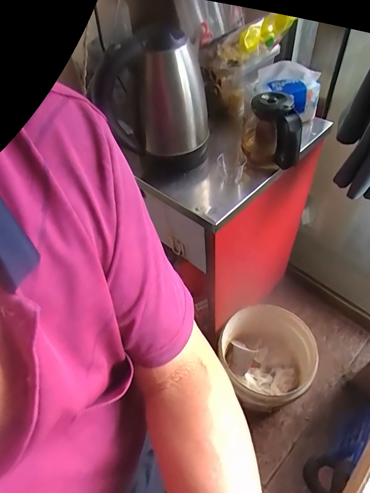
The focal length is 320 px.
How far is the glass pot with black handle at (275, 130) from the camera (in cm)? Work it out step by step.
Edges: (271, 91), (271, 168)
True size ≈ 15.1 cm
Size in pixels = 168 - 91 = 77 px
Distance from the camera = focal length × true size / size in pixels = 320 × 15.1 / 77 = 62.8 cm
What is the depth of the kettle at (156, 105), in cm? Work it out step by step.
Edges: (160, 25), (160, 171)
True size ≈ 28.0 cm
Size in pixels = 171 - 25 = 146 px
Distance from the camera = focal length × true size / size in pixels = 320 × 28.0 / 146 = 61.4 cm
